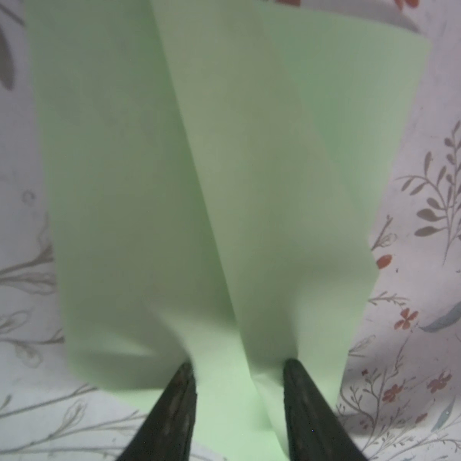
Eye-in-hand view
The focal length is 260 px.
How far away is the paper near [216, 216] from the hand's fingertips? In cm, please. A rough figure will do. -> 6
